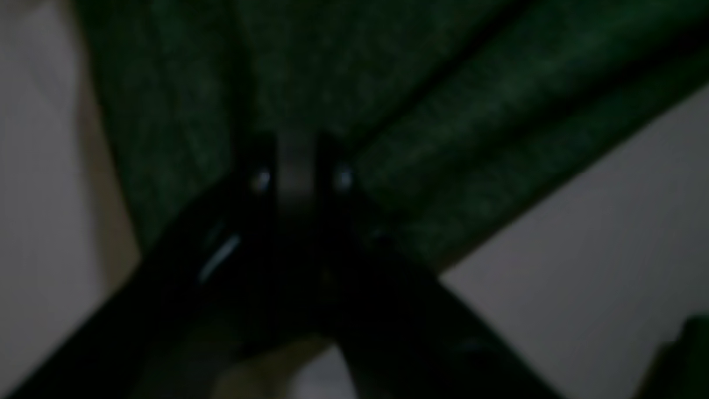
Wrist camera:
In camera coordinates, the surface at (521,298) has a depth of 11.8 centimetres.
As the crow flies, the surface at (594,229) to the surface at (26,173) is 13.6 centimetres.
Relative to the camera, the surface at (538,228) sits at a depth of 12.0 centimetres.
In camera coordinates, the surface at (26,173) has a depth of 10.3 centimetres.
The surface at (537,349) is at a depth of 11.7 centimetres.
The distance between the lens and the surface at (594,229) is 12.2 centimetres.
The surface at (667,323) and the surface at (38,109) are 15.8 centimetres apart.
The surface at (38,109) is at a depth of 10.5 centimetres.
